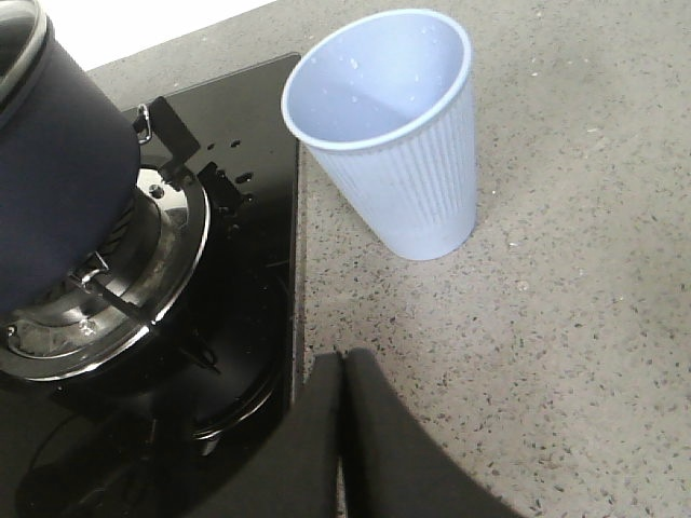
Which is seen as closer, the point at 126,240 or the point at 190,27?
the point at 126,240

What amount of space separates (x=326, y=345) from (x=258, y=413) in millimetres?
48

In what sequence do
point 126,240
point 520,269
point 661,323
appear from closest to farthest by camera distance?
point 661,323, point 520,269, point 126,240

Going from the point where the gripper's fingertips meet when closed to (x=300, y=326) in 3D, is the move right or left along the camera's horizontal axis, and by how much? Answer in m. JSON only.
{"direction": "left", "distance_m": 0.028}

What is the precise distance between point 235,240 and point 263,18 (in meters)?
0.262

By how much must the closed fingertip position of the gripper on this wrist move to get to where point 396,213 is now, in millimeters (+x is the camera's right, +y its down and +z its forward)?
(22, -48, 130)

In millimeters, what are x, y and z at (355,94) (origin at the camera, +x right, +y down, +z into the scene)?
(3, -78, 270)

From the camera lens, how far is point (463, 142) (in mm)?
229

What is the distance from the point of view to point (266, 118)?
1.324ft

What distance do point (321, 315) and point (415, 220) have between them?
0.080 metres

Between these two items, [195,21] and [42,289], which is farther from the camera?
[195,21]

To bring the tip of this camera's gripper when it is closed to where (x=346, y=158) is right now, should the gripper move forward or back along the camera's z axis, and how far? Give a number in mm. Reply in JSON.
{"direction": "forward", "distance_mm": 98}

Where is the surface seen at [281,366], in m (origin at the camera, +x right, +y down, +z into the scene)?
(-0.036, 0.063, 0.278)

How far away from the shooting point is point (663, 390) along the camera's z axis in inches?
8.53

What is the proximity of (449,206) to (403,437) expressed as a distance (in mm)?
184

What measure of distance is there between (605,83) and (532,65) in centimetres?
4.9

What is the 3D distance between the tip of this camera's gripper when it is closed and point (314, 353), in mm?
166

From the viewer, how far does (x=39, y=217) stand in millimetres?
252

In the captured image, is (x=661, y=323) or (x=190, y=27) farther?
(x=190, y=27)

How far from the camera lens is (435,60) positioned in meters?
0.248

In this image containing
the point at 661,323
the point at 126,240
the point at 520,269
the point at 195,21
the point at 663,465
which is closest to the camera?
the point at 663,465

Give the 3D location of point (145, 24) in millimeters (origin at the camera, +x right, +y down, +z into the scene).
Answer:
(-199, -218, 521)

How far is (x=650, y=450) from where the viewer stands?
0.206 m

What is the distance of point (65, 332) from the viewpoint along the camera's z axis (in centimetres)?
33.6

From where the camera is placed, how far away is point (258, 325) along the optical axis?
29.8cm

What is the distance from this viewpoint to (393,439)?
0.079 meters

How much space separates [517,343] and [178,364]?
185 millimetres
